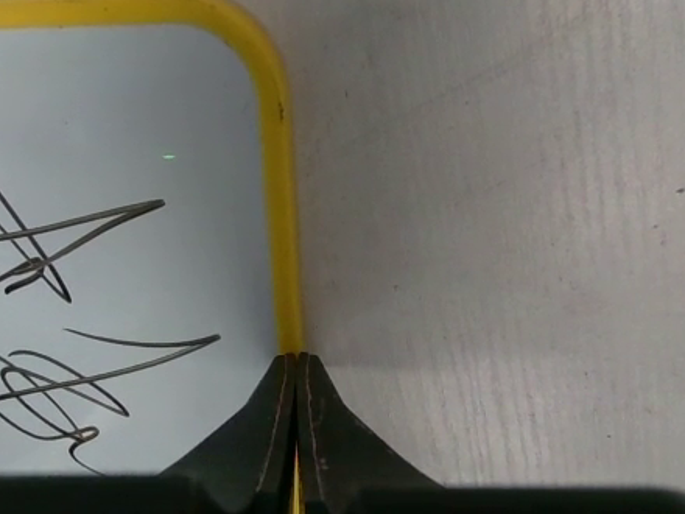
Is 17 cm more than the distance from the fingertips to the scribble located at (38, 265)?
Yes.
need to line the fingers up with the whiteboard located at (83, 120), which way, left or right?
Left.
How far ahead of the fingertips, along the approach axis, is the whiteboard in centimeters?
~3.3 cm.
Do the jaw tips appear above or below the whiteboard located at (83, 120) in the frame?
Below.
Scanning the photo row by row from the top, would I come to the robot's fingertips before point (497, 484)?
Yes.
